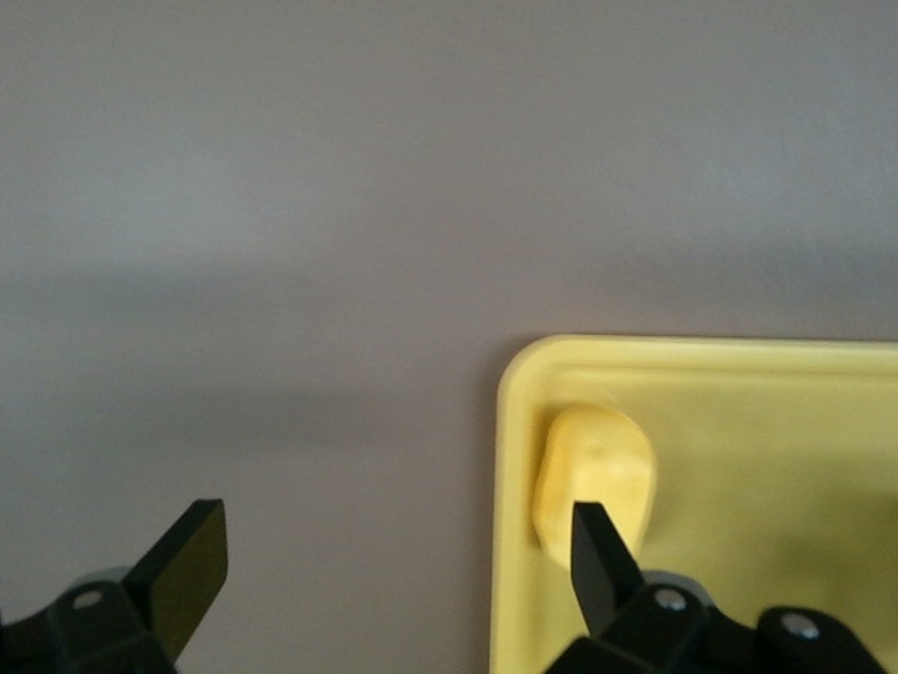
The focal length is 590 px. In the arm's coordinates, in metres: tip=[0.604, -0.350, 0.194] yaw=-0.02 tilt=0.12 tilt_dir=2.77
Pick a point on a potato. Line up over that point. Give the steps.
Potato: pixel (600, 479)
Going straight down, the gripper lands at: (456, 404)
Offset right in the picture ~ 0.081 m
Offset up in the picture ~ -0.034 m
Picture right, in the arm's axes = (cos(yaw), sin(yaw)) = (cos(-0.02), sin(-0.02)) = (1.000, -0.020)
Picture up, in the arm's axes = (-sin(yaw), cos(yaw)) = (0.020, 1.000)
Move = offset right * picture right + offset up * picture up = 0.081 * (1.000, -0.020) + (-0.034) * (0.020, 1.000) = (0.080, -0.036) m
New position = tip + move = (0.604, -0.350) + (0.080, -0.036) = (0.684, -0.386) m
Distance to move = sqrt(0.080**2 + (-0.036)**2) = 0.088 m
Lined up already (within 0.02 m)? 0.088 >= 0.02, so no
